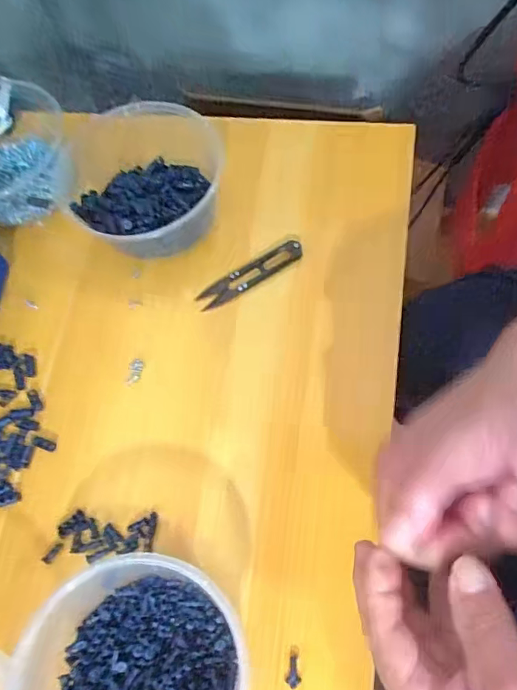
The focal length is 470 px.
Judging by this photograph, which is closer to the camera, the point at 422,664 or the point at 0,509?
the point at 422,664

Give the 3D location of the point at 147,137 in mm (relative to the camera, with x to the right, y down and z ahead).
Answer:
(-104, -188, 548)

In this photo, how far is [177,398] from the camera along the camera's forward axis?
1.319 feet

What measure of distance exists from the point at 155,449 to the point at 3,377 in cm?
15.0

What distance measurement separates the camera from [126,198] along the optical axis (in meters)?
0.454

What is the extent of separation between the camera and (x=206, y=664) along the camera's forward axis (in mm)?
278

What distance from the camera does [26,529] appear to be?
0.365 m

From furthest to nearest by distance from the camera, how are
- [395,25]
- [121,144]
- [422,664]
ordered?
[395,25] → [121,144] → [422,664]

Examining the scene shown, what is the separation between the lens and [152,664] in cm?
28.5

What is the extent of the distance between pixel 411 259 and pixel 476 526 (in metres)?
0.670

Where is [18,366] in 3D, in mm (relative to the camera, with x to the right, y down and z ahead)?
(-200, 34, 432)

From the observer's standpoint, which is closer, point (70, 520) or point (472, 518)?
point (472, 518)

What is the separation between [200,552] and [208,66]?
2.749ft

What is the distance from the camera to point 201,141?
504mm

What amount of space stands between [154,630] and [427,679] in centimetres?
19.8

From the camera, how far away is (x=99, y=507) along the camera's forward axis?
36.1 cm

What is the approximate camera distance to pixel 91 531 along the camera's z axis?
352 mm

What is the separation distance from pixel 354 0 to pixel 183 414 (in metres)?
0.687

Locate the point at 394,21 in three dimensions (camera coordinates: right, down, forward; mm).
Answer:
(216, -454, 806)

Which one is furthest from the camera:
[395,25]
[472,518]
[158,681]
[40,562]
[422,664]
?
[395,25]

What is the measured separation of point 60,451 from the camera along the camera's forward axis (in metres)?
0.388

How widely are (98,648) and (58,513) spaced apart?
112 millimetres

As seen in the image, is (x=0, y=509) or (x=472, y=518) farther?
(x=0, y=509)
